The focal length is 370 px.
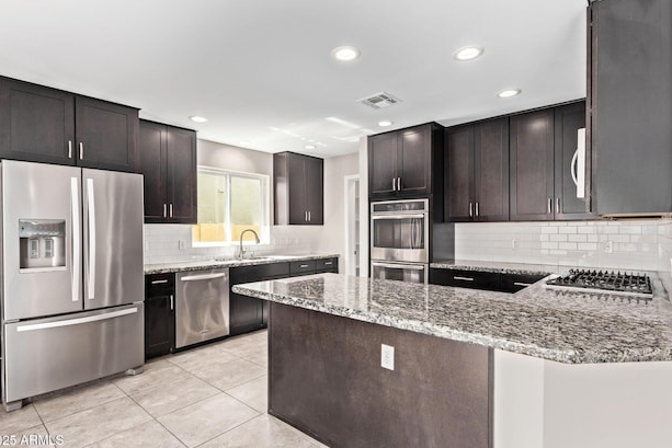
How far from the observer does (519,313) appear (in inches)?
59.0

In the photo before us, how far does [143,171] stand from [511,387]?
3758 mm

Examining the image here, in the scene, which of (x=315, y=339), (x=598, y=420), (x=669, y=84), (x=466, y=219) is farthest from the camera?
(x=466, y=219)

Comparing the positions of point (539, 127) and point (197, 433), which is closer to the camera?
point (197, 433)

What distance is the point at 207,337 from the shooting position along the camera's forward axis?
3964mm

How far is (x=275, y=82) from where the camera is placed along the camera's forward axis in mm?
2853

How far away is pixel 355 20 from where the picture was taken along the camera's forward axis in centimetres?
202

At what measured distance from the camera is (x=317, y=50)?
2362 mm

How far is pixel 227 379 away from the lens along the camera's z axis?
3101mm

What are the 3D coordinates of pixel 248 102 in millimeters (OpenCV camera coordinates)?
(-785, -1089, 3287)

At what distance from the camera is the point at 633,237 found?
3.31 m

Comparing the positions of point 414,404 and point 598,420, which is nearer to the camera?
point 598,420

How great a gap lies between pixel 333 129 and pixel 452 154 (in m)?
1.37

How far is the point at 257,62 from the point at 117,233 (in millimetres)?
1859

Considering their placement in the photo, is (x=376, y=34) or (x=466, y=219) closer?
(x=376, y=34)

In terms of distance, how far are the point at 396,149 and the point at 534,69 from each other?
5.80 feet

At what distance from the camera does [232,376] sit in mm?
3169

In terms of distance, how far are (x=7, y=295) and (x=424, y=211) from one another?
362cm

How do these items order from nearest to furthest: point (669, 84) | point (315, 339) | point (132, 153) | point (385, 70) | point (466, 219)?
1. point (669, 84)
2. point (315, 339)
3. point (385, 70)
4. point (132, 153)
5. point (466, 219)

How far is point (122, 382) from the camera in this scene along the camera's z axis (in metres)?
3.06

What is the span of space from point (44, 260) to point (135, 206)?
30.1 inches

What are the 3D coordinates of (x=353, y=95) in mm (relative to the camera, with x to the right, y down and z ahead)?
(150, -1093, 3131)

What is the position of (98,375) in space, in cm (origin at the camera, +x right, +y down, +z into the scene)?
(-195, 124, 299)
